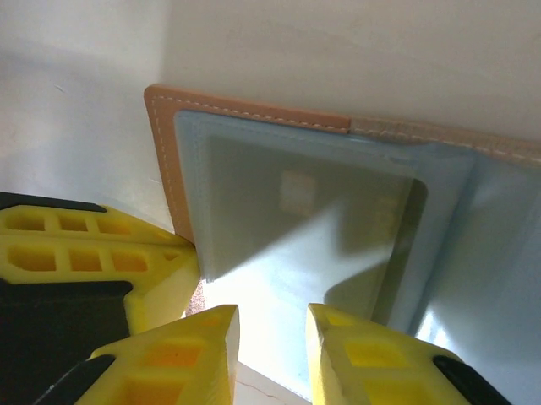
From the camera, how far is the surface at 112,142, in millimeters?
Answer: approx. 121 millimeters
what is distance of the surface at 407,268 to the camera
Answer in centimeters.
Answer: approx. 8.0 centimeters
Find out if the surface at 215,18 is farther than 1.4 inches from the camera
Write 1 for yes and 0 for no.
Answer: 1
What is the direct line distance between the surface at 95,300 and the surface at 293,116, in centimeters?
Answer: approx. 6.6 centimeters
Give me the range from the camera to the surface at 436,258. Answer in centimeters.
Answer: approx. 7.8 centimeters
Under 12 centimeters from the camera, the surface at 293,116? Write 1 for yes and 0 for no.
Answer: 1
